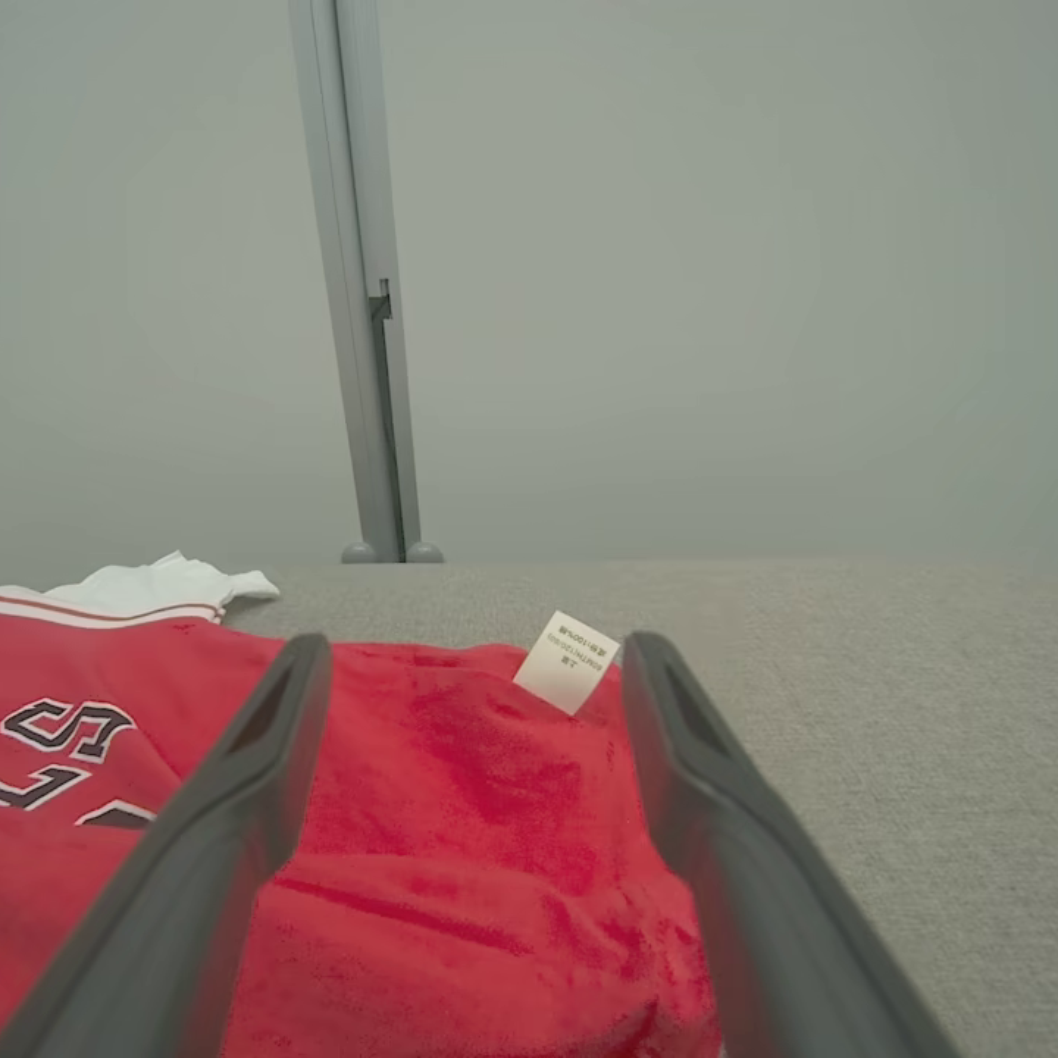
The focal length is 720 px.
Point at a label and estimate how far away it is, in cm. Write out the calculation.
Position in the image: (563, 666)
Endpoints: (543, 700), (589, 626)
Apparent span = √((589 − 543)² + (700 − 626)²) = 87 px
Physical span ≈ 3.0 cm
Depth = focal length × physical span / apparent span = 720 × 3.0 / 87 = 24.8 cm
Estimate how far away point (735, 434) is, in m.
0.693
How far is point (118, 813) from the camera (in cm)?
23.6
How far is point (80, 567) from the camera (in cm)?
81.6
